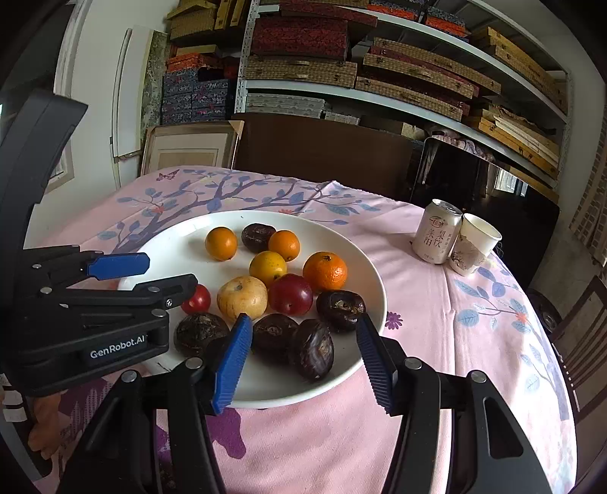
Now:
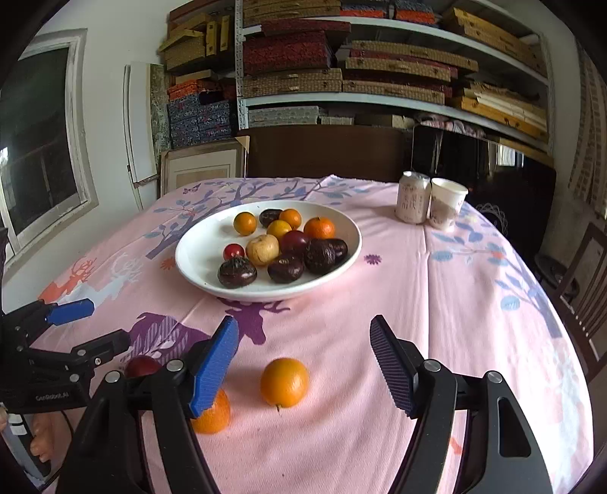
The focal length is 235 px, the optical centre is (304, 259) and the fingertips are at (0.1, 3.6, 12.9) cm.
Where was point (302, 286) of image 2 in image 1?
[300, 396]
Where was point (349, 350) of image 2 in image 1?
[360, 468]
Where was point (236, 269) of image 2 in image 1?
[201, 341]
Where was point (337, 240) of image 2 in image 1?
[352, 294]
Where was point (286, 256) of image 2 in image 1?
[279, 321]
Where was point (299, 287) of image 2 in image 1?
[295, 397]
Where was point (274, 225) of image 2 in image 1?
[262, 260]
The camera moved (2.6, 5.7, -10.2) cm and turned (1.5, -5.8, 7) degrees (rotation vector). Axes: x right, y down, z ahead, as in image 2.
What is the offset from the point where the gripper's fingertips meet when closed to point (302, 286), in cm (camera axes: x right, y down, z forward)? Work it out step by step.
In image 1: (300, 396)
Lens distortion: too large to triangulate
Depth by eye ≈ 22.1 cm
Right of the camera = (x - centre x) * depth / focal length = (302 - 304) * 22.1 / 235 = -0.2 cm
Down from the camera = (y - centre y) * depth / focal length = (286 - 259) * 22.1 / 235 = 2.5 cm
From the fingertips = (right, down, depth) - fingertips = (-0.2, 2.5, 22.1) - (0.1, 3.6, 12.9) = (-0.3, -1.1, 9.2) cm
Would the fingertips close on that exact spot? no
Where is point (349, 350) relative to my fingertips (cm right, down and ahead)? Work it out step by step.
In image 1: (360, 468)
Lens distortion: too large to triangulate
Depth by eye ≈ 20.2 cm
Right of the camera ≈ 4.1 cm
Down from the camera ≈ 8.4 cm
From the fingertips = (right, down, depth) - fingertips = (4.1, 8.4, 20.2) - (0.1, 3.6, 12.9) = (4.0, 4.8, 7.3) cm
Would the fingertips close on that exact spot? no
